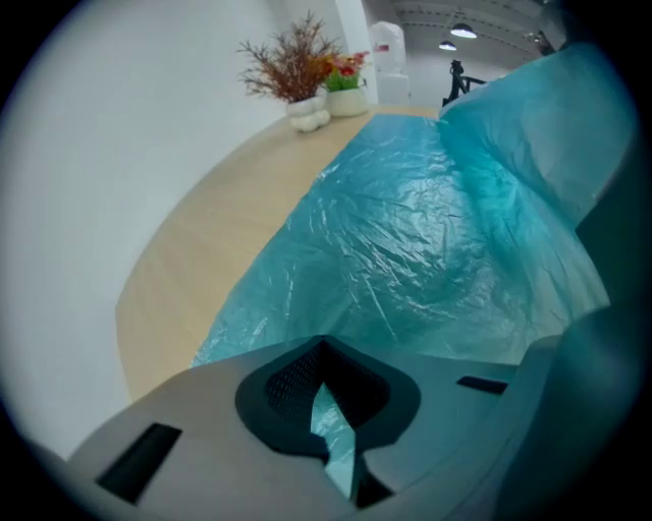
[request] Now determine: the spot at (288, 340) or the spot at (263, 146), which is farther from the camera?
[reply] Comparing the spot at (288, 340) with the spot at (263, 146), the object at greater depth is the spot at (263, 146).
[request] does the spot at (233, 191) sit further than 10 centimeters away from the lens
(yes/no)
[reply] yes
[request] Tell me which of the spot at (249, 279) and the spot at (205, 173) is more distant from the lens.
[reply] Between the spot at (249, 279) and the spot at (205, 173), the object deeper in the scene is the spot at (205, 173).
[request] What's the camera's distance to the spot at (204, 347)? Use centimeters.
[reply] By my estimate, the spot at (204, 347) is 12.0 centimeters from the camera.
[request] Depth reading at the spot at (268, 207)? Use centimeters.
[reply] The estimated depth of the spot at (268, 207) from the camera is 20.2 centimeters.
